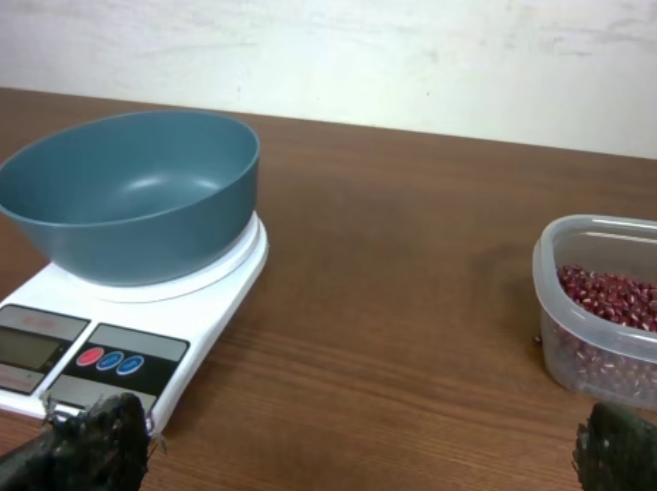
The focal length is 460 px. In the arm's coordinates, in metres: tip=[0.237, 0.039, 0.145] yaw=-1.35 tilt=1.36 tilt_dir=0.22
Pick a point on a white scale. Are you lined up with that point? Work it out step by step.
White scale: at (78, 337)
Spot straight below the gripper: below the picture
Gap right in the picture ≈ -0.186 m
Gap up in the picture ≈ 0.144 m
Picture right, in the arm's axes = (cos(yaw), sin(yaw)) = (cos(-1.35), sin(-1.35)) = (0.219, -0.976)
Picture up, in the arm's axes = (-sin(yaw), cos(yaw)) = (0.976, 0.219)
Move = gap right × picture right + gap up × picture up = -0.186 × (0.219, -0.976) + 0.144 × (0.976, 0.219) = (0.100, 0.213) m
Goal = tip + move = (0.237, 0.039) + (0.100, 0.213) = (0.337, 0.252) m
Distance to move = √(0.100² + 0.213²) = 0.235 m
Lined up (within 0.02 m)? 0.235 ≥ 0.02, so no
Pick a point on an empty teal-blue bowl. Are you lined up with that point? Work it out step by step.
Empty teal-blue bowl: at (129, 191)
Spot straight below the gripper: below the picture
Gap right in the picture ≈ -0.201 m
Gap up in the picture ≈ 0.280 m
Picture right, in the arm's axes = (cos(yaw), sin(yaw)) = (cos(-1.35), sin(-1.35)) = (0.219, -0.976)
Picture up, in the arm's axes = (-sin(yaw), cos(yaw)) = (0.976, 0.219)
Move = gap right × picture right + gap up × picture up = -0.201 × (0.219, -0.976) + 0.280 × (0.976, 0.219) = (0.229, 0.257) m
Goal = tip + move = (0.237, 0.039) + (0.229, 0.257) = (0.466, 0.296) m
Distance to move = √(0.229² + 0.257²) = 0.344 m
Lined up (within 0.02 m)? 0.344 ≥ 0.02, so no
